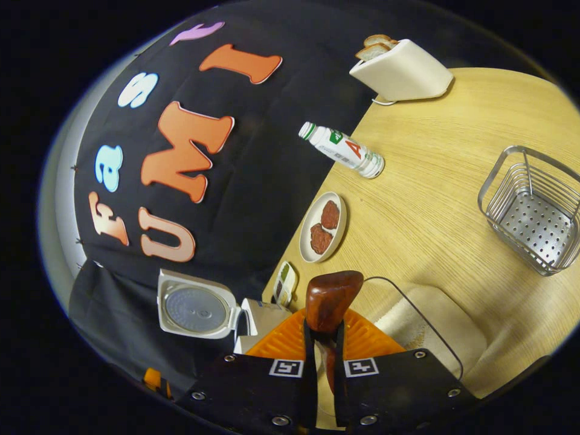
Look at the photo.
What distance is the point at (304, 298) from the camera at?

About 48.3 centimeters.

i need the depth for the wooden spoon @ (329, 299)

About 8.9 centimeters.

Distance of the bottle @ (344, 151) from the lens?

About 32.9 centimeters.

